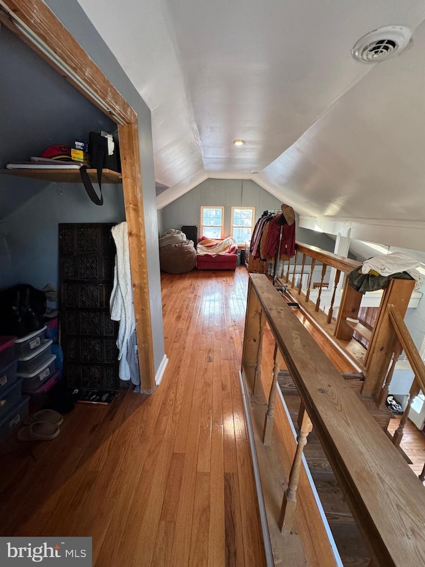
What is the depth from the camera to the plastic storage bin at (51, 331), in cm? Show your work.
Edge pixels: (53, 317), (54, 342)
Physical size across the view ≈ 19.7 cm
Size in pixels = sqrt((54 - 53)^2 + (342 - 317)^2) = 25 px
Focal length ≈ 240 px
Distance from the camera = focal length * physical size / size in pixels = 240 * 19.7 / 25 = 189.1 cm
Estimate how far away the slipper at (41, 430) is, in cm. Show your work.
Edge pixels: (17, 432), (60, 431)
Physical size across the view ≈ 26.8 cm
Size in pixels = sqrt((60 - 17)^2 + (432 - 431)^2) = 43 px
Distance from the camera = focal length * physical size / size in pixels = 240 * 26.8 / 43 = 149.6 cm
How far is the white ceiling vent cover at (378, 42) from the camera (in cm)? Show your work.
Edge pixels: (351, 55), (411, 33)
Physical size across the view ≈ 34.0 cm
Size in pixels = sqrt((411 - 351)^2 + (55 - 33)^2) = 64 px
Distance from the camera = focal length * physical size / size in pixels = 240 * 34.0 / 64 = 127.5 cm
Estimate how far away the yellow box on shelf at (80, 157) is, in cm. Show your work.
Edge pixels: (70, 156), (88, 156)
Physical size across the view ≈ 9.8 cm
Size in pixels = 88 - 70 = 18 px
Distance from the camera = focal length * physical size / size in pixels = 240 * 9.8 / 18 = 130.7 cm
